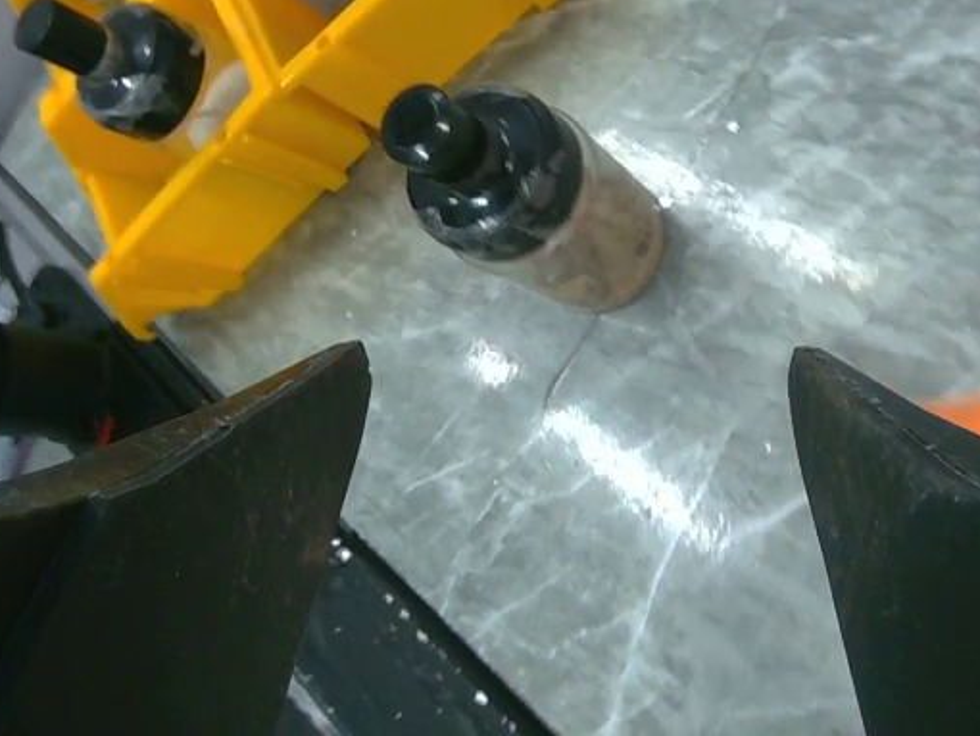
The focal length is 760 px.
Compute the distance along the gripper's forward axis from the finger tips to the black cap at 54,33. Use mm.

approximately 177 millimetres

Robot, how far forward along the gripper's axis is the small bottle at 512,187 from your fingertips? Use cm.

approximately 8.9 centimetres

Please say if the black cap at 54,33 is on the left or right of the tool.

left

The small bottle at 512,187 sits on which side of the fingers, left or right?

left

